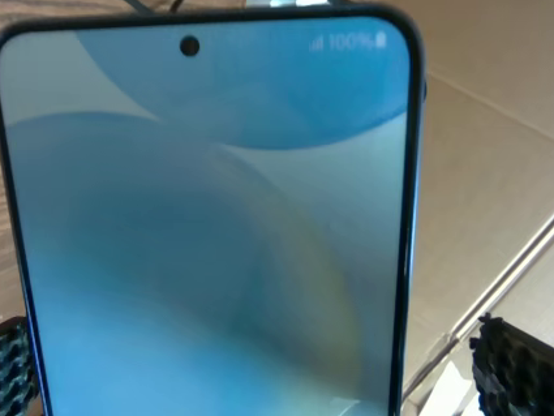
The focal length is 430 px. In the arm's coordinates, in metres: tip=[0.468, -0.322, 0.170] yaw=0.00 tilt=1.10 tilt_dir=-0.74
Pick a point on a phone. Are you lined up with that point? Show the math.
Phone: pixel (210, 132)
Where the gripper would land if lowered straight down: (243, 342)
Offset right in the picture ≈ 0.020 m, ignoring height (the point only appears left of the landing spot because of the viewpoint)
Offset up in the picture ≈ 0.040 m
Picture right, in the arm's axes = (cos(yaw), sin(yaw)) = (cos(0.00), sin(0.00)) = (1.000, 0.000)
Picture up, in the arm's axes = (-sin(yaw), cos(yaw)) = (0.000, 1.000)
Move = offset right × picture right + offset up × picture up = 0.020 × (1.000, 0.000) + 0.040 × (0.000, 1.000) = (0.020, 0.040) m
New position = tip + move = (0.468, -0.322) + (0.020, 0.040) = (0.488, -0.282) m
Length of the move = √(0.020² + 0.040²) = 0.045 m
Lined up (within 0.02 m)? 0.045 ≥ 0.02, so no
